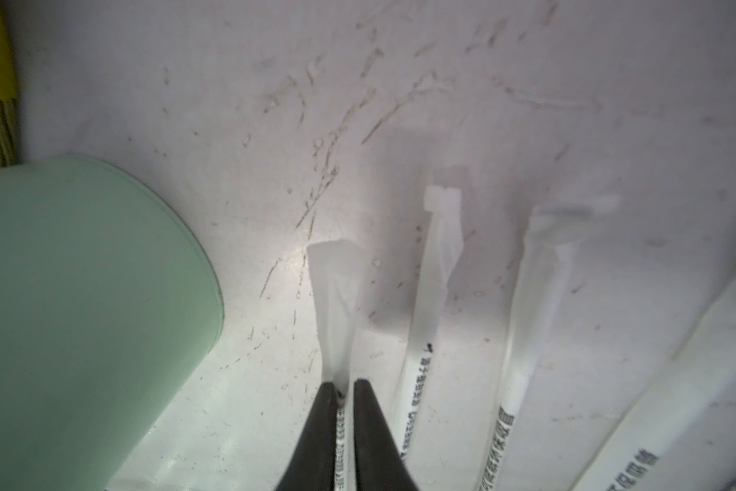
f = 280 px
(1) Which way and how far, horizontally and vertically, to line the fingers up with the pale mint-green storage container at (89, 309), in mm?
Solution: Left 71 mm / up 37 mm
(2) How far into the scene is the pale mint-green storage container, counting from the camera, in mm?
Solution: 77 mm
